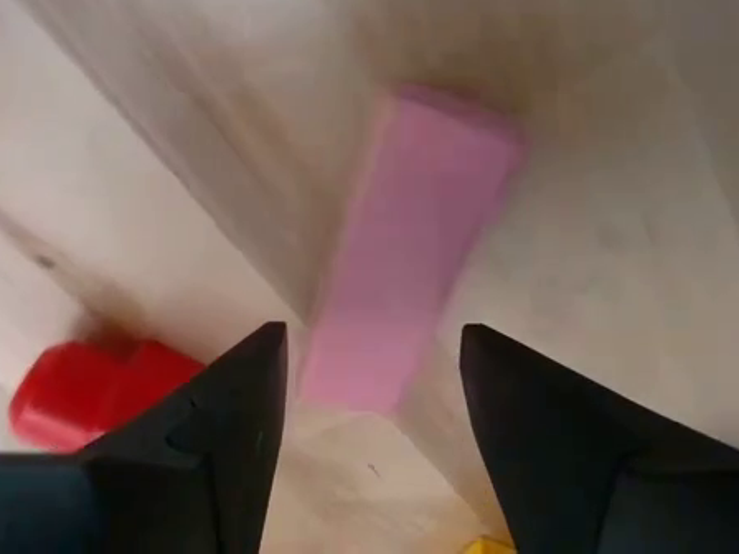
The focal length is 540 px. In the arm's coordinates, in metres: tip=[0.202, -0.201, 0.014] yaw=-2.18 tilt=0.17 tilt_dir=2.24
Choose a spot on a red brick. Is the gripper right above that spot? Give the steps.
Red brick: at (99, 393)
Spot straight below the gripper: (373, 315)
Offset right in the picture ≈ -0.065 m
Offset up in the picture ≈ -0.020 m
Picture right, in the arm's axes = (cos(yaw), sin(yaw)) = (cos(-2.18), sin(-2.18)) = (-0.572, -0.820)
Picture up, in the arm's axes = (-sin(yaw), cos(yaw)) = (0.820, -0.572)
Move = offset right · picture right + offset up · picture up = -0.065 · (-0.572, -0.820) + (-0.020) · (0.820, -0.572) = (0.021, 0.065) m
Target = tip + move = (0.202, -0.201) + (0.021, 0.065) = (0.223, -0.136) m
Length of the move = √(0.021² + 0.065²) = 0.068 m
Lined up (within 0.02 m)? 0.068 ≥ 0.02, so no
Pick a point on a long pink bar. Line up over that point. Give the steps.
Long pink bar: at (408, 249)
Spot straight below the gripper: (373, 315)
Offset right in the picture ≈ 0.007 m
Offset up in the picture ≈ 0.018 m
Picture right, in the arm's axes = (cos(yaw), sin(yaw)) = (cos(-2.18), sin(-2.18)) = (-0.572, -0.820)
Picture up, in the arm's axes = (-sin(yaw), cos(yaw)) = (0.820, -0.572)
Move = offset right · picture right + offset up · picture up = 0.007 · (-0.572, -0.820) + 0.018 · (0.820, -0.572) = (0.011, -0.016) m
Target = tip + move = (0.202, -0.201) + (0.011, -0.016) = (0.213, -0.217) m
Length of the move = √(0.011² + (-0.016)²) = 0.019 m
Lined up before moving (within 0.02 m)? 0.019 < 0.02, so yes
